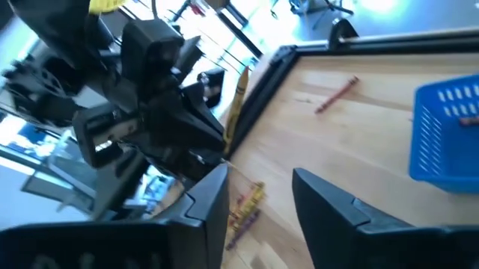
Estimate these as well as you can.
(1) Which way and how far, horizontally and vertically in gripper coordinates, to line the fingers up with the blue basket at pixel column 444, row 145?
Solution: It's 8.4 in to the right and 2.0 in down in the gripper's frame.
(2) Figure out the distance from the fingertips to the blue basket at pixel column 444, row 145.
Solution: The gap is 10.5 in.
